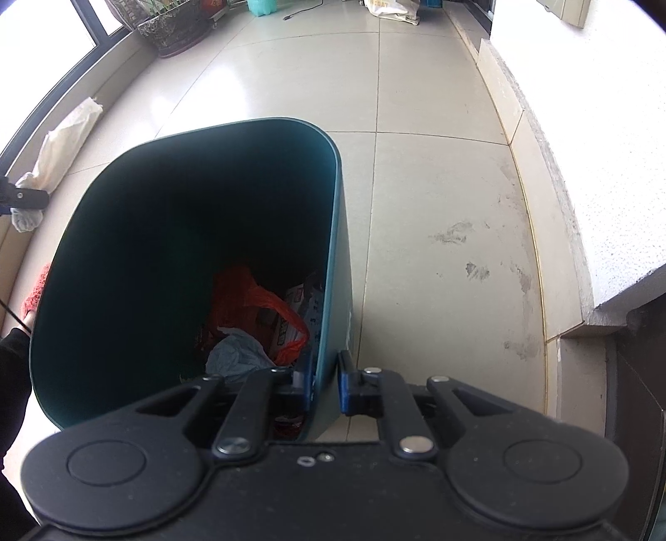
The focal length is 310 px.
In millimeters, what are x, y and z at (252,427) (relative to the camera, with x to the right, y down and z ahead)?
(-18, 32, 62)

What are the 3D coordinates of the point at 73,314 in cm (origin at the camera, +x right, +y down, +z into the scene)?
(-20.0, 2.6, 17.5)

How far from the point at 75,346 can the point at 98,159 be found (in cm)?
88.8

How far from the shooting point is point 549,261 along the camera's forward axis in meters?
0.389

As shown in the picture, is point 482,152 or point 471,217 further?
point 482,152

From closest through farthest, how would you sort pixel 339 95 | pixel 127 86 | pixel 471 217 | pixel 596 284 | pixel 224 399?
pixel 224 399, pixel 596 284, pixel 471 217, pixel 339 95, pixel 127 86

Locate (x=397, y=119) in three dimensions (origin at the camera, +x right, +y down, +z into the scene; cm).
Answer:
(13.3, -34.1, 58.5)

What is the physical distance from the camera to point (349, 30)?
2.689 feet

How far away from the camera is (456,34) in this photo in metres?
0.767

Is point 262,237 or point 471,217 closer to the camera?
point 262,237

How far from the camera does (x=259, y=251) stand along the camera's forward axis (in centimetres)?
32.4

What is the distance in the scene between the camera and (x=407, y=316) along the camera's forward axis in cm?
42.3

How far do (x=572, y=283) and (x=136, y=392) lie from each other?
1.668 ft

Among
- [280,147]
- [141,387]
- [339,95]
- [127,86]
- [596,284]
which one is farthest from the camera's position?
[127,86]

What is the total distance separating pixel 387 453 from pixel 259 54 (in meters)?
1.118

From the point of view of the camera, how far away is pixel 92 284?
196 mm

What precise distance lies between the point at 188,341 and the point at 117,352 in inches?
4.07

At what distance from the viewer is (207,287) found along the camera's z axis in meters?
0.340

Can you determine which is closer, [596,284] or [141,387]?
[141,387]

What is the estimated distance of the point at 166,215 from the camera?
252 mm

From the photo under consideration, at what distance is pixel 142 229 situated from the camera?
9.31 inches

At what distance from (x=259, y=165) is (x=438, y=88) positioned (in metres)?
0.651

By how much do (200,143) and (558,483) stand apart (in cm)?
24.6
